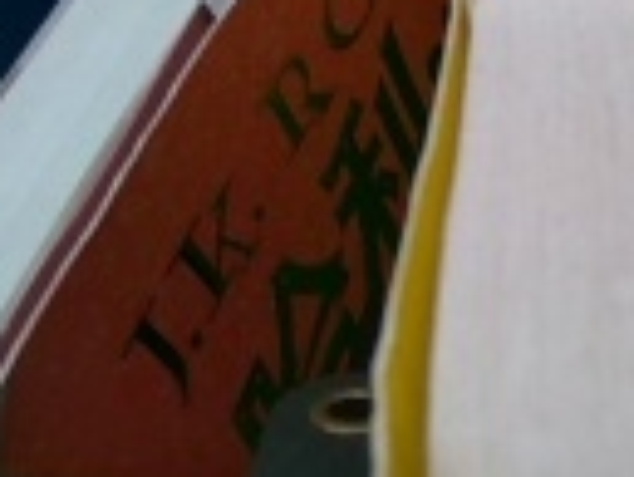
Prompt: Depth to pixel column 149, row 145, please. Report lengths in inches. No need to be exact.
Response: 4 in.

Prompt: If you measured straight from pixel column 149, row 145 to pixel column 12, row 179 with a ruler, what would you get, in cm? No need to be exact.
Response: 1 cm.

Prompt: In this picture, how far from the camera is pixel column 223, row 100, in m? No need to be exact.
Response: 0.10 m.

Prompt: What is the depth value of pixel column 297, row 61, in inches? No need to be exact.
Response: 4 in.

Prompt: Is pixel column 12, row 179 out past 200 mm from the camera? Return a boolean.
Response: False

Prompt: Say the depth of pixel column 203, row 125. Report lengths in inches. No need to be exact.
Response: 4 in.

